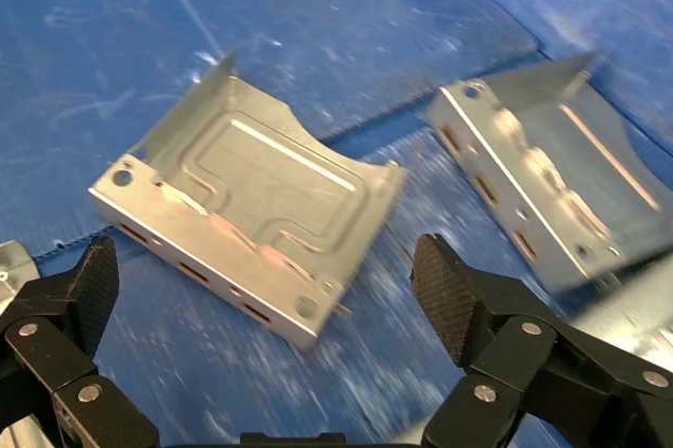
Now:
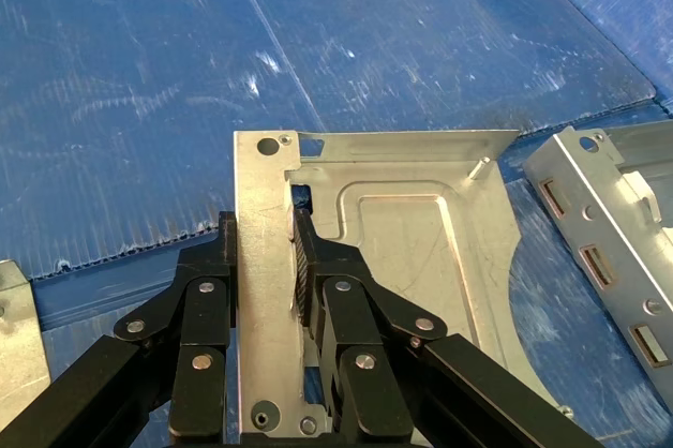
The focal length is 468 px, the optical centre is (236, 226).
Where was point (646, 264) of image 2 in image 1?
[517, 180]
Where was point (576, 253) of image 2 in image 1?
[472, 181]
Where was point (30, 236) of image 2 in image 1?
[28, 224]
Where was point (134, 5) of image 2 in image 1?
[88, 26]
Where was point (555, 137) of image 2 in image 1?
[443, 91]
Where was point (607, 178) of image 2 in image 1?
[487, 118]
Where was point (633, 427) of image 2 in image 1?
hidden
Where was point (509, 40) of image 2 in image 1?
[411, 14]
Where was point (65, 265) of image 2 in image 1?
[59, 243]
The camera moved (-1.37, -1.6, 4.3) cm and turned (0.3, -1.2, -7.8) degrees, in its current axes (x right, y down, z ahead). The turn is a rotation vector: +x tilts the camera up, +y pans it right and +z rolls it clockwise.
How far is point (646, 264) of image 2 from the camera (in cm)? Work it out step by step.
Match in image 1: (517, 180)
Lens distortion: small
With the camera's turn undone = (517, 180) rotated by (-0.3, 1.2, 7.8) degrees = (534, 222)
Disparity in x = 534 - 646 = -112 px
Pixels from centre = 534 - 236 = 298 px
Depth = (focal length * move right - pixels from centre * move ahead) / disparity = (468 * (-1.37) - 298 * 4.3) / (-112) = (-641.16 - 1281.4) / (-112) = -1922.56 / (-112) = 17.2 cm
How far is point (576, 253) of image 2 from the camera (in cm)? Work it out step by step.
Match in image 1: (472, 181)
Lens distortion: small
With the camera's turn undone = (472, 181) rotated by (-0.3, 1.2, 7.8) degrees = (488, 216)
Disparity in x = 488 - 576 = -88 px
Pixels from centre = 488 - 236 = 252 px
Depth = (focal length * move right - pixels from centre * move ahead) / disparity = (468 * (-1.37) - 252 * 4.3) / (-88) = (-641.16 - 1083.6) / (-88) = -1724.76 / (-88) = 19.6 cm
